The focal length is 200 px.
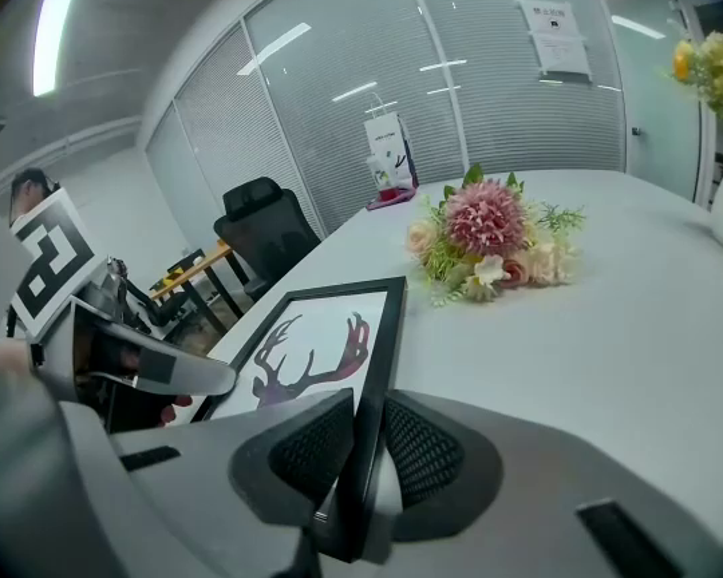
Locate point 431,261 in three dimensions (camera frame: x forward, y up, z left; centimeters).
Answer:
(18.4, 2.6, -6.6)

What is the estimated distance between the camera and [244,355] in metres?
0.17

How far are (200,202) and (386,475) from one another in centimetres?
276.0

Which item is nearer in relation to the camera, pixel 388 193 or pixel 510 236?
pixel 510 236

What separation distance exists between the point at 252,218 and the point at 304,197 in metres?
0.55

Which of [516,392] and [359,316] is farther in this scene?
[359,316]

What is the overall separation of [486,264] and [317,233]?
159.3 centimetres

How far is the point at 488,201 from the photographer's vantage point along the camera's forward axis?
5.13 inches

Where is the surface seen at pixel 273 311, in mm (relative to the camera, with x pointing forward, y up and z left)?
(211, -24, 96)

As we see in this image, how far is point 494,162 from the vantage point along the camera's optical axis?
90.0 centimetres

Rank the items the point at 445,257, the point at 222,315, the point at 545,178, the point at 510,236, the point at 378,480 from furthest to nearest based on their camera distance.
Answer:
the point at 222,315 → the point at 545,178 → the point at 445,257 → the point at 510,236 → the point at 378,480

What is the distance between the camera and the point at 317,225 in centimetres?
156.9

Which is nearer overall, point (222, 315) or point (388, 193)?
point (388, 193)

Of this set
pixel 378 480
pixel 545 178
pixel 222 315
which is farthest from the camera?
pixel 222 315

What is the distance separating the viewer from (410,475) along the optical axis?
0.242 ft

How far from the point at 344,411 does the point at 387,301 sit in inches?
3.45

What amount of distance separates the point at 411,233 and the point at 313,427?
179mm

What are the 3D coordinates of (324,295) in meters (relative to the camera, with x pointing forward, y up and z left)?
(0.203, -0.006, 0.037)

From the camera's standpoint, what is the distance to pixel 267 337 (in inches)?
7.15

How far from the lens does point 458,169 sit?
3.302 ft

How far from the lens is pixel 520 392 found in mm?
89

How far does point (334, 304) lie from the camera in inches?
7.43

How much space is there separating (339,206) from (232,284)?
2.10 m
